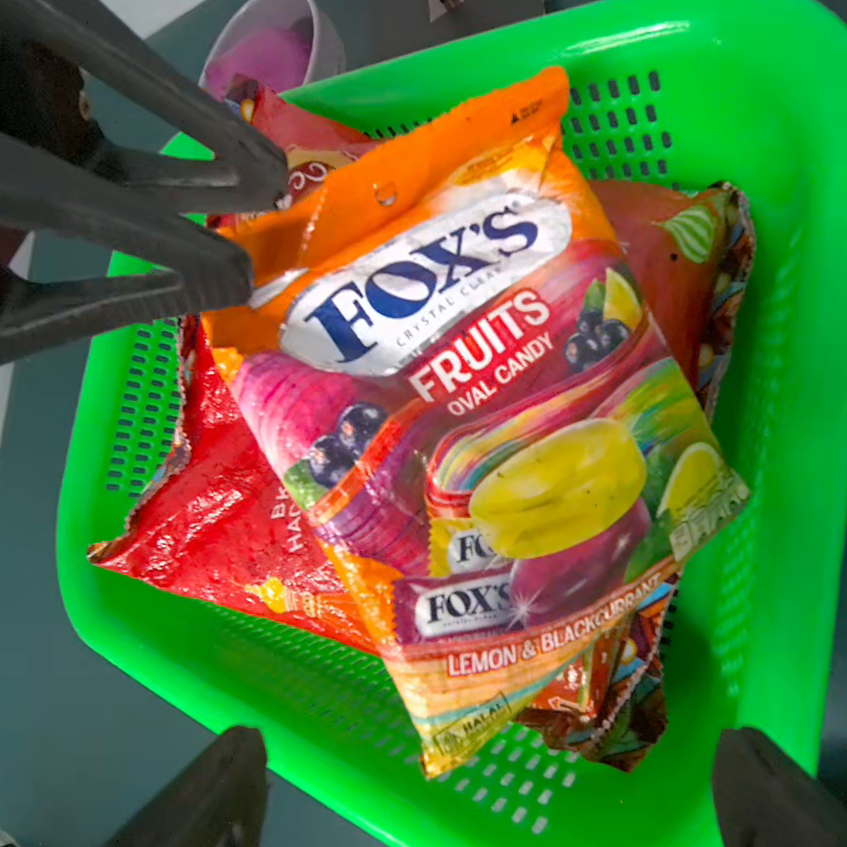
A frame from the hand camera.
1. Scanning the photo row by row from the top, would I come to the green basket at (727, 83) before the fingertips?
Yes.
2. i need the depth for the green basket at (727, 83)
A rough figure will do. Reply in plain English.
Roughly 17 centimeters.
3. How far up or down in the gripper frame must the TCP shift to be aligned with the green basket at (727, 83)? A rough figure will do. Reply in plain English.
Should be 11 centimeters up.
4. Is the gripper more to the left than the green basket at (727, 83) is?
yes
